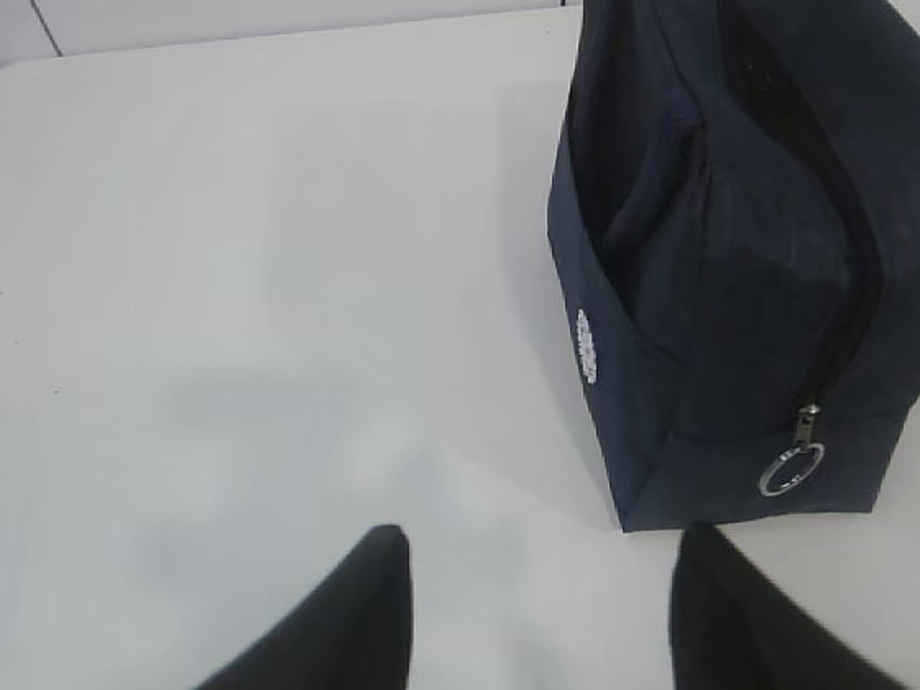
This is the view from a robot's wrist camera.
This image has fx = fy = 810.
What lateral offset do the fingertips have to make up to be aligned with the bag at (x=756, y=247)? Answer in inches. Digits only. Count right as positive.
+2.6
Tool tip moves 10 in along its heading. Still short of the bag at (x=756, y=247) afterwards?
No
